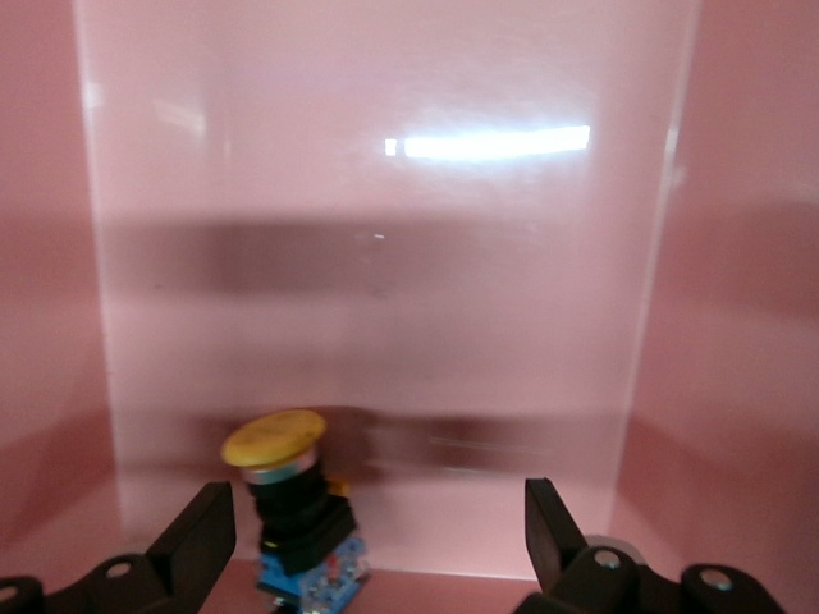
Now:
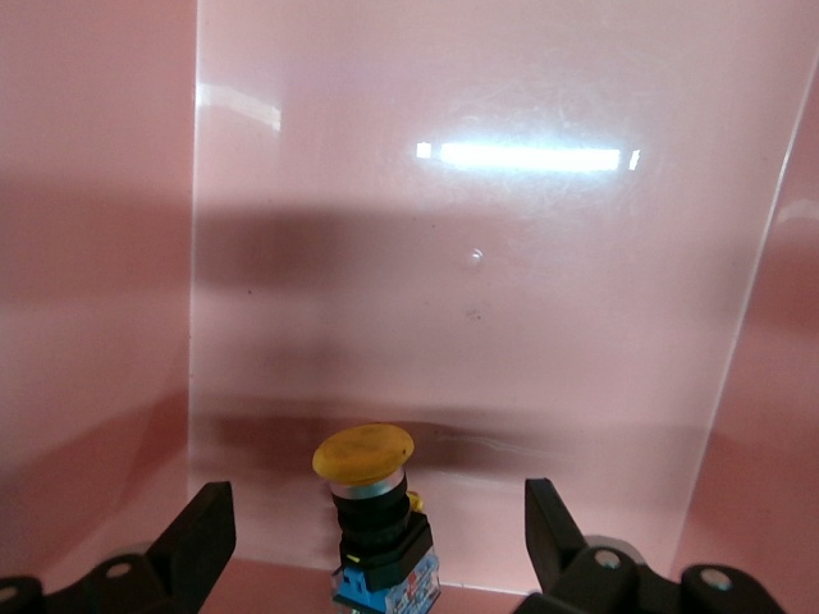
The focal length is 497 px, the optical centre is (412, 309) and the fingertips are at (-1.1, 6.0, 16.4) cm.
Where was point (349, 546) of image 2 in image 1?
[267, 533]
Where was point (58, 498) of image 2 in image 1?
out of view
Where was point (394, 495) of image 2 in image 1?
[307, 478]
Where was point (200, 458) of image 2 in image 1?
[126, 457]
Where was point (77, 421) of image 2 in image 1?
out of view
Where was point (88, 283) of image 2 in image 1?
out of view
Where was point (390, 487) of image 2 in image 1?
[300, 470]
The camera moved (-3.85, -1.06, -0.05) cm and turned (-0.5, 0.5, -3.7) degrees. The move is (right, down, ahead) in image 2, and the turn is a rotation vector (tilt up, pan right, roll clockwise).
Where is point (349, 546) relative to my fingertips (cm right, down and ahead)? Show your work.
In image 1: (267, 533)
Lens distortion: small
Corrected for the turn = (267, 533) rotated by (0.5, -0.5, 3.7) degrees = (249, 518)
Shift in x = 249 - 349 = -100 px
Pixels from centre = 249 - 412 = -163 px
Depth = (focal length * move right - pixels from centre * move ahead) / shift = (497 * (-3.85) - (-163) * (-0.05)) / (-100) = (-1913.45 - 8.15) / (-100) = -1921.6 / (-100) = 19.2 cm
Right of the camera = (x - centre x) * depth / focal length = (349 - 412) * 19.2 / 497 = -2.4 cm
Down from the camera = (y - centre y) * depth / focal length = (546 - 309) * 19.2 / 497 = 9.2 cm
From the fingertips = (right, down, depth) - fingertips = (-2.4, 9.2, 19.2) - (-1.1, 6.0, 16.4) = (-1.3, 3.2, 2.8) cm
Would the fingertips close on that exact spot? no
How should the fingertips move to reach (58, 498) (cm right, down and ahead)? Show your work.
In image 1: out of view, so can't triangulate
Depth by eye ≈ 14.6 cm
Right of the camera = (x - centre x) * depth / focal length = (58 - 412) * 14.6 / 497 = -10.4 cm
Down from the camera = (y - centre y) * depth / focal length = (498 - 309) * 14.6 / 497 = 5.6 cm
From the fingertips = (right, down, depth) - fingertips = (-10.4, 5.6, 14.6) - (-1.1, 6.0, 16.4) = (-9.3, -0.4, -1.8) cm
Would the fingertips close on that exact spot? no
